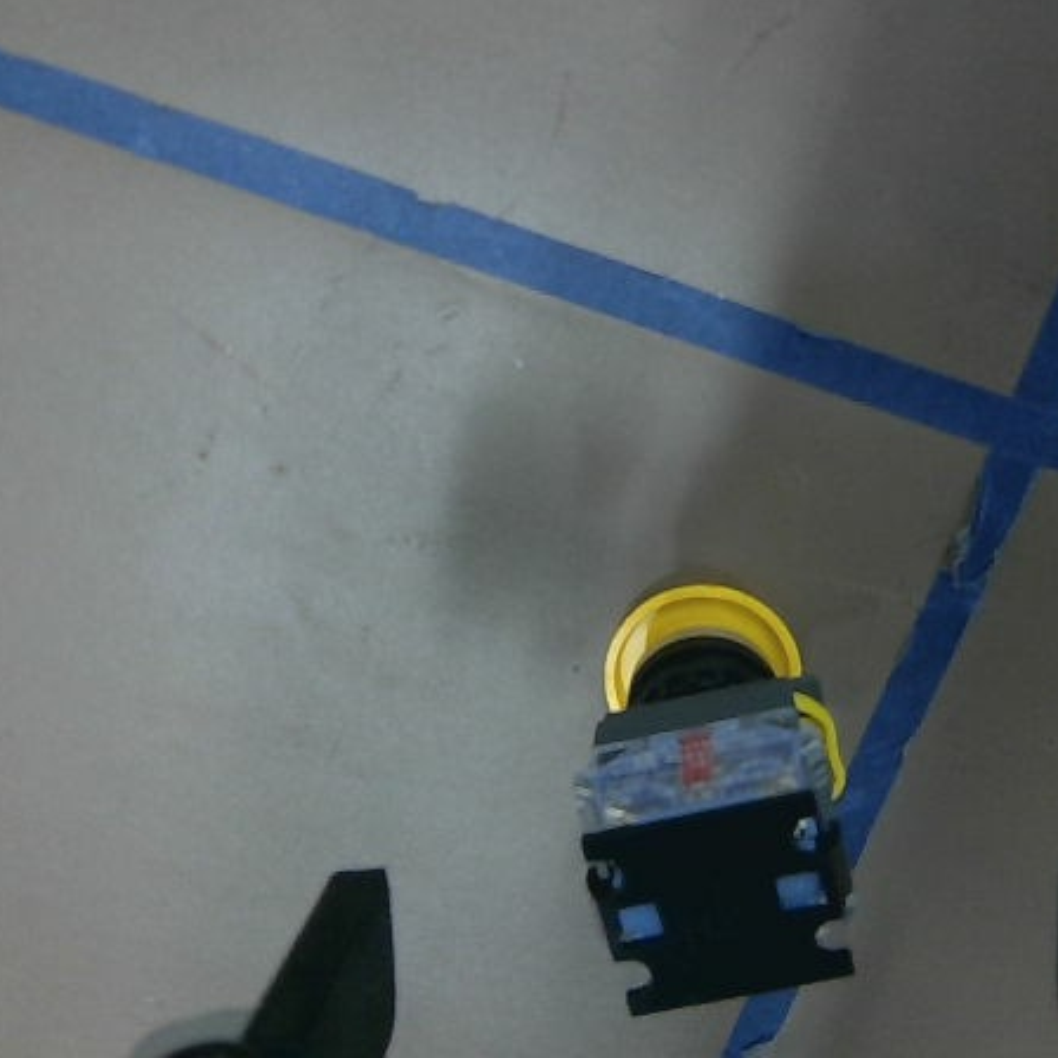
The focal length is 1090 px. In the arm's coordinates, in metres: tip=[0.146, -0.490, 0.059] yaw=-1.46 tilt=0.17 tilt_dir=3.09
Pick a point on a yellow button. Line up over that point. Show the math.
Yellow button: pixel (709, 811)
Spot straight below the gripper: (716, 887)
Gap right in the image: about -0.002 m
Gap up in the image: about 0.019 m
Image right, in the arm's axes = (cos(yaw), sin(yaw)) = (cos(-1.46), sin(-1.46)) = (0.111, -0.994)
Image up, in the arm's axes = (-sin(yaw), cos(yaw)) = (0.994, 0.111)
Move = gap right * image right + gap up * image up = -0.002 * (0.111, -0.994) + 0.019 * (0.994, 0.111) = (0.019, 0.004) m
New position = tip + move = (0.146, -0.490) + (0.019, 0.004) = (0.165, -0.486) m
Length of the move = sqrt(0.019^2 + 0.004^2) = 0.019 m
Lined up already (within 0.02 m)? 0.019 < 0.02, so yes
